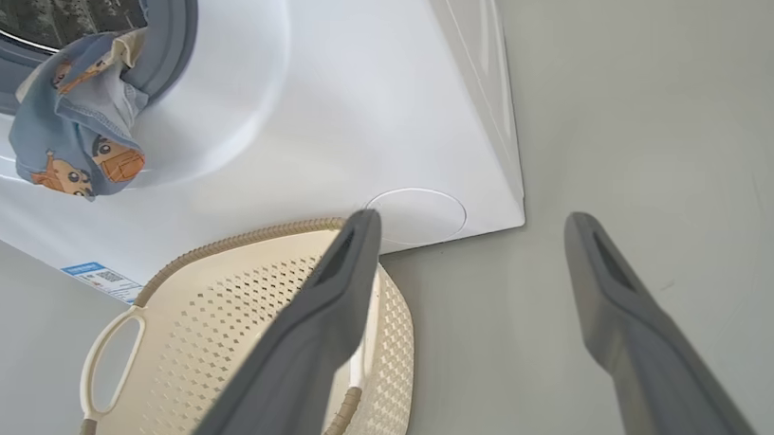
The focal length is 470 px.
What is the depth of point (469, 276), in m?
0.51
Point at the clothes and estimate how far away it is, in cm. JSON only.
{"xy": [80, 111], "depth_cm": 35.3}
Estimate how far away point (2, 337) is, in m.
0.74
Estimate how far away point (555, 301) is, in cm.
45.8
